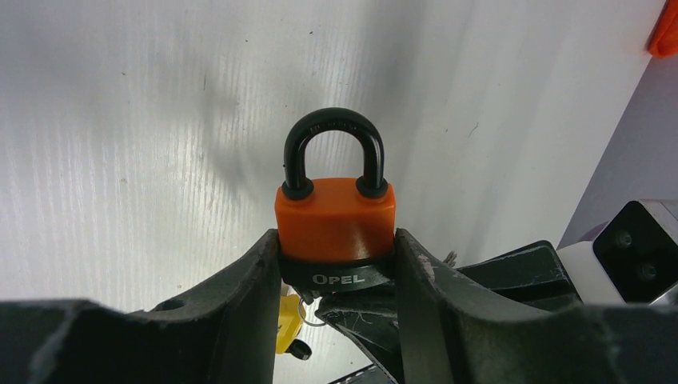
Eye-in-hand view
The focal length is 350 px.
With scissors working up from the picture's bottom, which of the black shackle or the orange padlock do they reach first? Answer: The orange padlock.
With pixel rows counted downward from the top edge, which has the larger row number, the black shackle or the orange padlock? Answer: The orange padlock.
